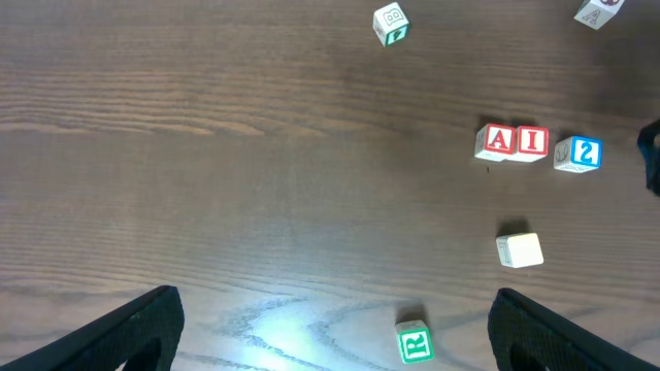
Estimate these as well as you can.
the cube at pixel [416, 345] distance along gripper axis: 14.7 centimetres
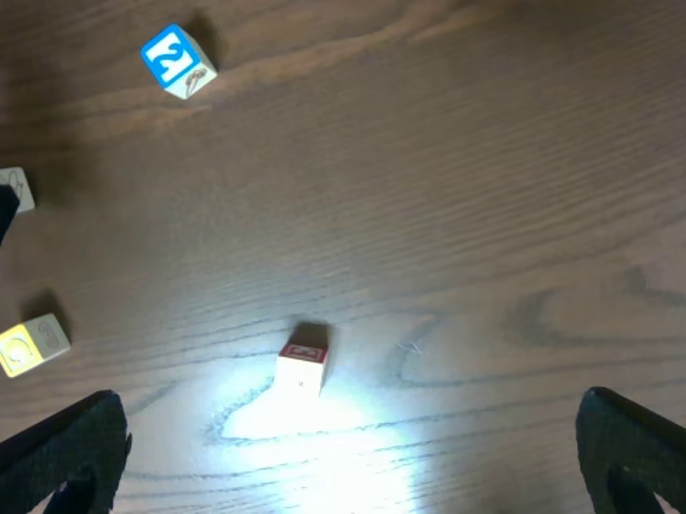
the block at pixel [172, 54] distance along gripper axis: 23.4 centimetres
